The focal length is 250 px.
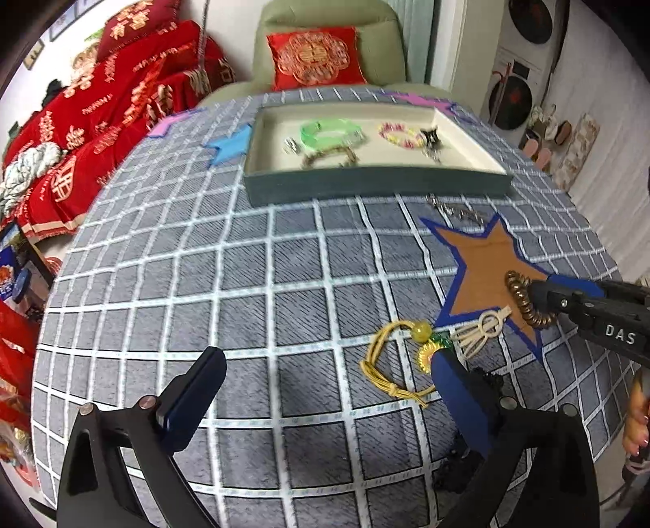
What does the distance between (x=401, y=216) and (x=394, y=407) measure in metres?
0.156

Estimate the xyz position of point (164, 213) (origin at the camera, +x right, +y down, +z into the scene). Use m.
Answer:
(-0.170, -0.067, 0.215)

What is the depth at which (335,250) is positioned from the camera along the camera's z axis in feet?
0.606

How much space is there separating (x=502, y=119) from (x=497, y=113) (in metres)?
0.257

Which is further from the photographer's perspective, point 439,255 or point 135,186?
point 135,186

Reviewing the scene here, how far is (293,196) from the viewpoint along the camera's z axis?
0.211 meters

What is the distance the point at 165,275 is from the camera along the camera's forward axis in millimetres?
172

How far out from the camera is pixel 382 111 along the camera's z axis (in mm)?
328

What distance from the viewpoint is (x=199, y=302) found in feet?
0.525

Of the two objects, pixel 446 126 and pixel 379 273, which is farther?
pixel 446 126

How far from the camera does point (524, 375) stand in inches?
5.05

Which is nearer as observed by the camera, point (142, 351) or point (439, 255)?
point (142, 351)

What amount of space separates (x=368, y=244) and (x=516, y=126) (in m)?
2.201

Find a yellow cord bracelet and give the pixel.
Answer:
[386, 366]

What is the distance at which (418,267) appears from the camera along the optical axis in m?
0.179

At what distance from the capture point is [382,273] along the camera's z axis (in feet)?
0.572

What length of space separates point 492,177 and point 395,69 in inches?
46.70

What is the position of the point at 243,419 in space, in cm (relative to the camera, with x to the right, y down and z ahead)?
(-4.8, 8.0, 11.9)
